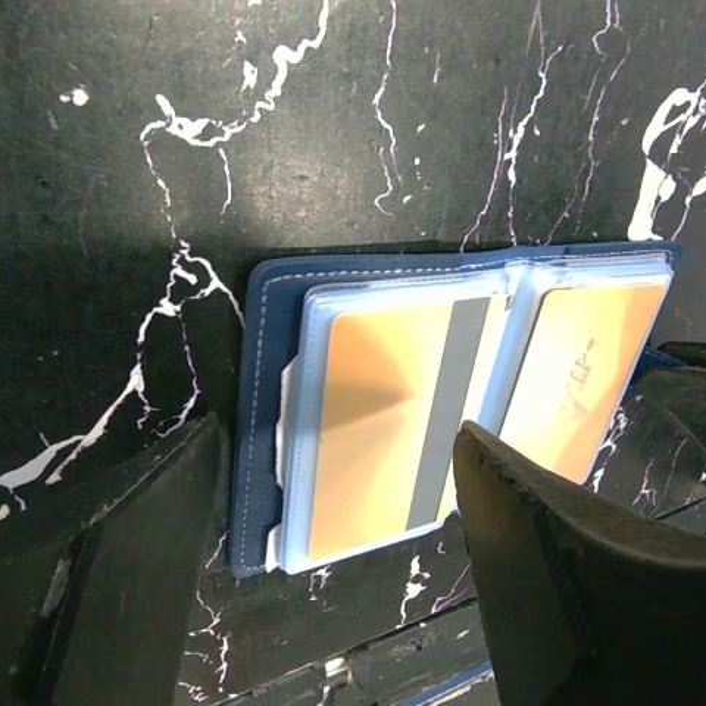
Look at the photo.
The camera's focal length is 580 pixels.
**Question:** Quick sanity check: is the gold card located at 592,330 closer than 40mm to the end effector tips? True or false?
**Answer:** False.

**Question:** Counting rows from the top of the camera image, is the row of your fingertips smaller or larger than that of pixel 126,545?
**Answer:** The row number is smaller for the fingertips.

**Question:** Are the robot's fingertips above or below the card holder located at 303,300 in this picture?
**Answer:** The robot's fingertips appear below the card holder located at 303,300 in the picture.

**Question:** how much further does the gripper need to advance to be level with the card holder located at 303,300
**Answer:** Roughly 1.8cm ahead of the tips.

